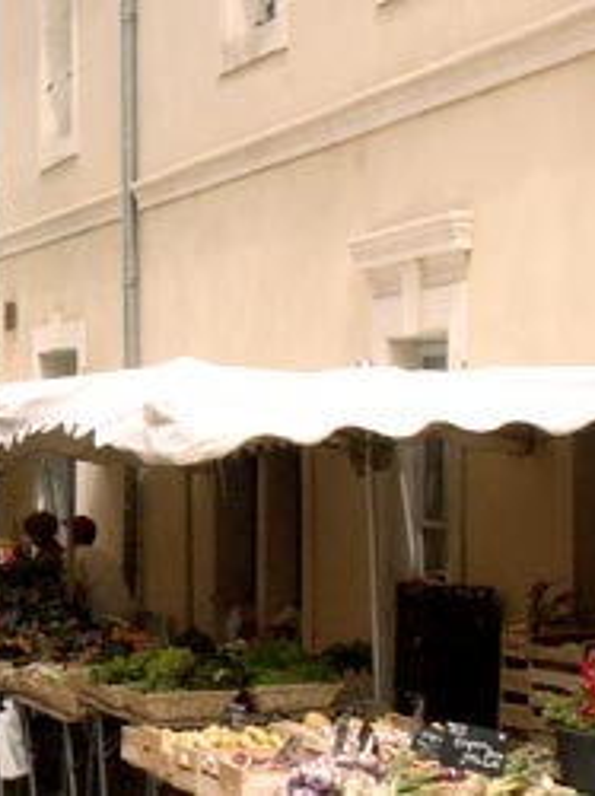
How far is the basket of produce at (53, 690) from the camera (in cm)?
1290.2
